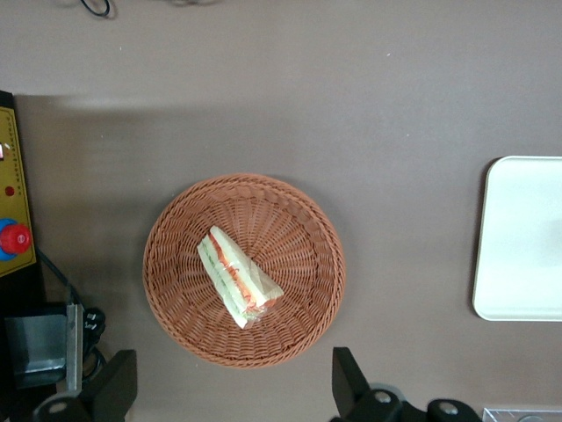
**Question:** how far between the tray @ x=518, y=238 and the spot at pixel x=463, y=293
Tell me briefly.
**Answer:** Around 12.2 centimetres.

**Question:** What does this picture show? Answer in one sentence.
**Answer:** A sandwich sits in a round woven basket on a grey surface, with a white tray off to the right.

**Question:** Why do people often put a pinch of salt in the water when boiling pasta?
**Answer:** The salt seasons the pasta as it cooks.

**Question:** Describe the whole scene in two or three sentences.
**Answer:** The view looks down on a plain grey surface with a brown wicker basket holding a sandwich near the middle. A white tray is partly visible on the right, and a yellow panel with a red button and some black cables is on the left. Black gripper parts show along the bottom edge.

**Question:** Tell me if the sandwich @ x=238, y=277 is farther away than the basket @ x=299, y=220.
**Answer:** No

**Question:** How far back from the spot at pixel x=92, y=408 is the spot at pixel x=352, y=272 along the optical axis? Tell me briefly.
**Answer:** The gap is 44.0 centimetres.

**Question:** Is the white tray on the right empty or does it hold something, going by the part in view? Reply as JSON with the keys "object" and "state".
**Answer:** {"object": "white tray", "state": "empty"}

